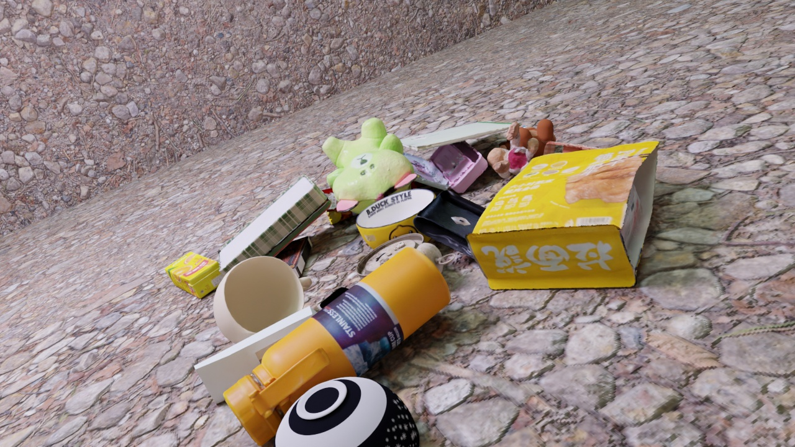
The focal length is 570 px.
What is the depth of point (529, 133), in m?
0.96
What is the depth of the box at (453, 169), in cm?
101.4
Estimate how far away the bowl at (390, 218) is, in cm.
80.3
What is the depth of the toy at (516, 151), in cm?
92.1
